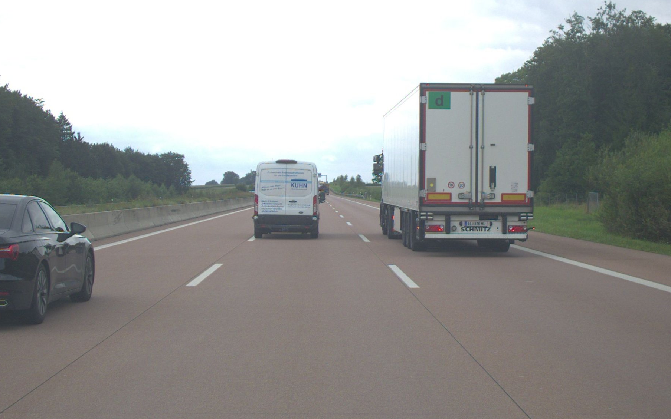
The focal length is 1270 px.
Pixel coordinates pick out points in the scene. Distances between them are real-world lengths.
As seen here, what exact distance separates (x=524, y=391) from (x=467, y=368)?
1230 mm

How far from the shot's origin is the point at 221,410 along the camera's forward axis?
8813mm

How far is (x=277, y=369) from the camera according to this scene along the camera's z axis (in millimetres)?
10848

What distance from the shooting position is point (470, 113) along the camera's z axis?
27.6m

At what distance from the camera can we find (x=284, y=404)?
360 inches

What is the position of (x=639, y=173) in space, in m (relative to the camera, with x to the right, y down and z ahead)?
(11.18, -1.33, 46.86)

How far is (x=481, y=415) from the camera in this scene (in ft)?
28.5

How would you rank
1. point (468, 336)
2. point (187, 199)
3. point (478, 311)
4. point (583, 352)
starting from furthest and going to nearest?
point (187, 199)
point (478, 311)
point (468, 336)
point (583, 352)

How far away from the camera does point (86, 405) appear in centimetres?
897

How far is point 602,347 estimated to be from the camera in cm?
1235

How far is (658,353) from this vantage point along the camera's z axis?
12.0 m

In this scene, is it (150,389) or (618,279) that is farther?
(618,279)

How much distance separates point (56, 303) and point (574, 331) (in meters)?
5.89

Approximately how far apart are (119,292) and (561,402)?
413 inches

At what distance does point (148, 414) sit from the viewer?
8578 mm

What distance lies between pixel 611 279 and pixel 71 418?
49.0 feet

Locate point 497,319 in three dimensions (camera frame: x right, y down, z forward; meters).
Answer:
(1.91, 1.29, 15.02)

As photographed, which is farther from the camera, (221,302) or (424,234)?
(424,234)

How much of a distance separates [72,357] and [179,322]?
3016mm

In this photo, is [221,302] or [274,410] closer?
[274,410]

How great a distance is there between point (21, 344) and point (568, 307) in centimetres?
758

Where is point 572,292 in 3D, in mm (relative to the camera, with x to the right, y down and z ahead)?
(3543, 1229, 19059)

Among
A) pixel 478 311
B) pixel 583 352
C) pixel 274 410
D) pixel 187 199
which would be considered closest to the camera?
pixel 274 410
